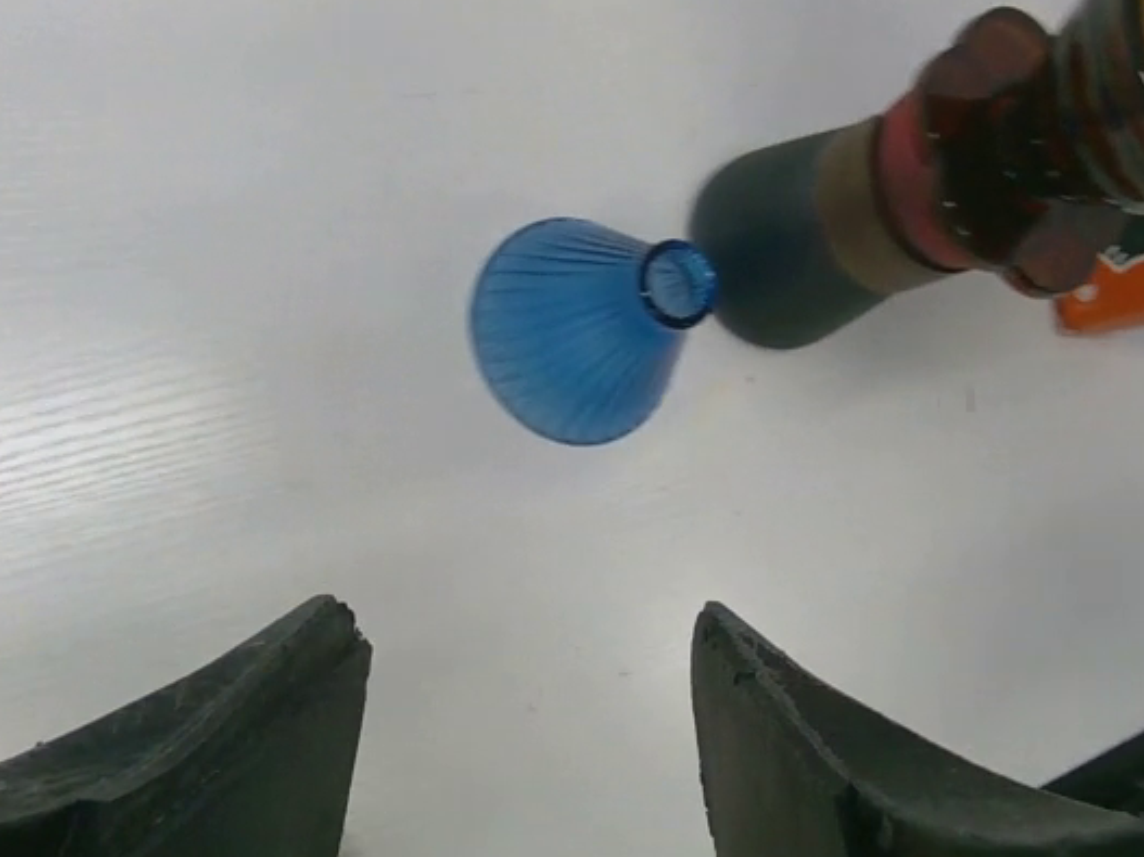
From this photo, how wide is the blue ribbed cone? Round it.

9 cm

